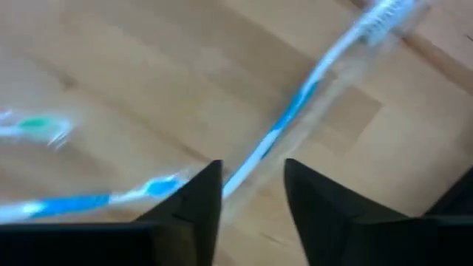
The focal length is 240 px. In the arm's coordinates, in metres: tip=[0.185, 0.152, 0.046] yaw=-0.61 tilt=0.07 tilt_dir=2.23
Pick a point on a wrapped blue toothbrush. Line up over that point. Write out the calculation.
Wrapped blue toothbrush: pixel (296, 111)
Spot straight below the gripper: (256, 128)
Gap right in the image ~ 0.026 m
Gap up in the image ~ 0.013 m
Image right, in the arm's axes = (cos(yaw), sin(yaw)) = (cos(-0.61), sin(-0.61)) = (0.820, -0.573)
Image up, in the arm's axes = (-sin(yaw), cos(yaw)) = (0.573, 0.820)
Move = gap right * image right + gap up * image up = 0.026 * (0.820, -0.573) + 0.013 * (0.573, 0.820) = (0.029, -0.004) m
New position = tip + move = (0.185, 0.152) + (0.029, -0.004) = (0.214, 0.148) m
Length of the move = sqrt(0.029**2 + (-0.004)**2) = 0.029 m
Lined up to begin with (within 0.02 m)? 0.029 >= 0.02, so no
